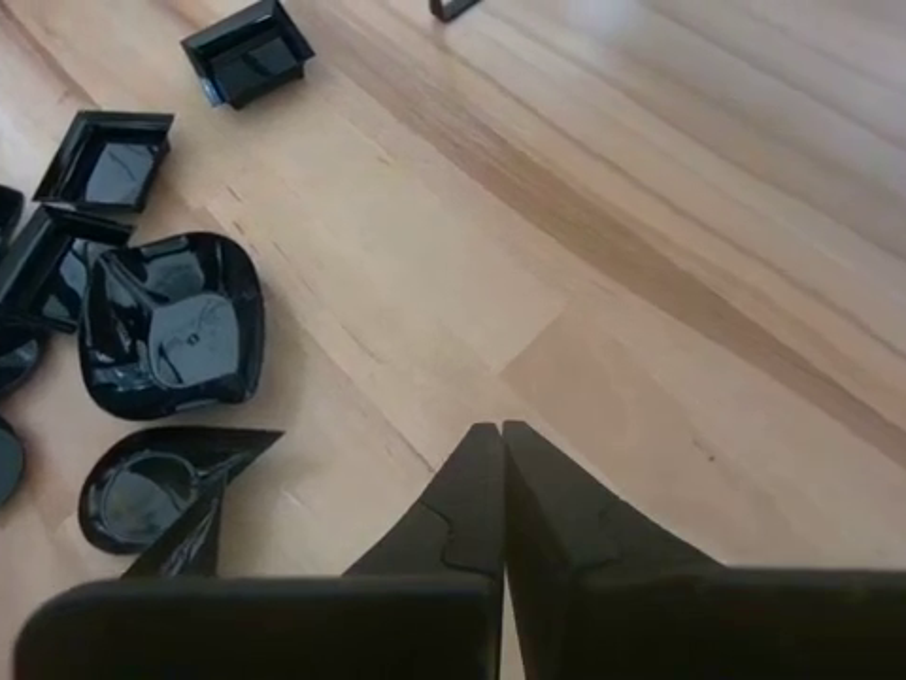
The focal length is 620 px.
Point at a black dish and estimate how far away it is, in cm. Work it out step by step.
Position in the image: (172, 312)
Endpoints: (80, 344), (263, 308)
Span in the image = sqrt((263 - 80)^2 + (344 - 308)^2) = 187 px
Actual span ≈ 8.2 cm
Depth = focal length * actual span / span in the image = 620 * 8.2 / 187 = 27.2 cm
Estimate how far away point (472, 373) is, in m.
0.26
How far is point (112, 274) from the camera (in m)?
0.28
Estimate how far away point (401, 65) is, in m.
0.34
